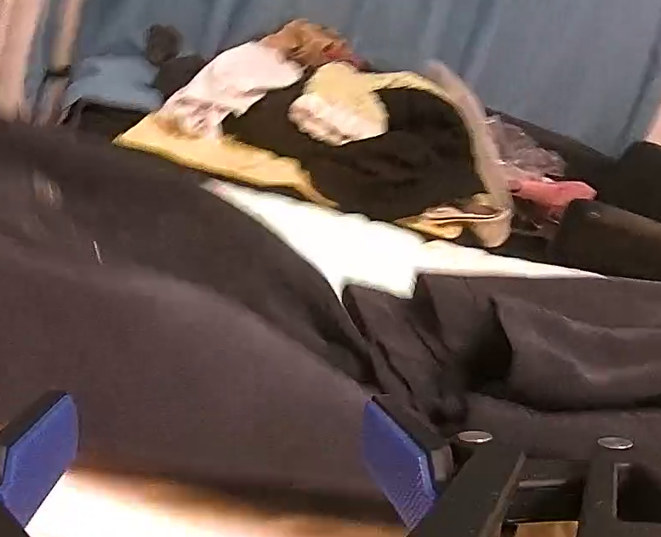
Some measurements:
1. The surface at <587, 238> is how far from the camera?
109.4cm
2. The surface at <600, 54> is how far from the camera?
171.9cm
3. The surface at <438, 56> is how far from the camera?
161.3cm
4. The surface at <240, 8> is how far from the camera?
142.8cm
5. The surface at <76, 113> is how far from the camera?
108.4cm
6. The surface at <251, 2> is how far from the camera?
143.2cm
